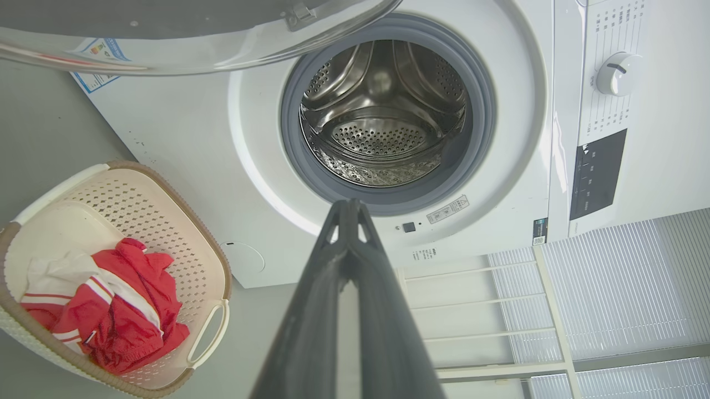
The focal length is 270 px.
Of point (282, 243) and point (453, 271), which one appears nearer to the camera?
point (282, 243)

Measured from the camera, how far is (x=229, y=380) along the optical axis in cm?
62.6

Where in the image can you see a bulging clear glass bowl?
[183,44]

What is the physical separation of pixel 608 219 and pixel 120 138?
0.922 m

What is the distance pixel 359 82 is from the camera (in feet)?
2.515

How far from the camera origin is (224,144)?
0.466 meters

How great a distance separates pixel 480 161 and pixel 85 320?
1.970 ft

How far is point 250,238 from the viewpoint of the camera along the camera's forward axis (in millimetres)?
593

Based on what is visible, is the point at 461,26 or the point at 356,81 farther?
the point at 356,81

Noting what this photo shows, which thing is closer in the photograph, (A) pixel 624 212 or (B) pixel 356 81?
(A) pixel 624 212

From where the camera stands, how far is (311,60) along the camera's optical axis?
15.39 inches

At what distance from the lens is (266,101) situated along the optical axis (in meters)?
0.434

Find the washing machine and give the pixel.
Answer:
[183,138]

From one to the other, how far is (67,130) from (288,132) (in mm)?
367

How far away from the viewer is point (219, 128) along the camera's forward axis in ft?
1.473

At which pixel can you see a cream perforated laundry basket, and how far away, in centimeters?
(139,194), 42.8 centimeters

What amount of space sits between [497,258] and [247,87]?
1.888 m

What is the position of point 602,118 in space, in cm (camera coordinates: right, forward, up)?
(36.9, 38.7, 10.7)

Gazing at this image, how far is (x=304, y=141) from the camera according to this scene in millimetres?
490

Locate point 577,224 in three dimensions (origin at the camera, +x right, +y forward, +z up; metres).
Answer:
(0.418, 0.493, -0.062)
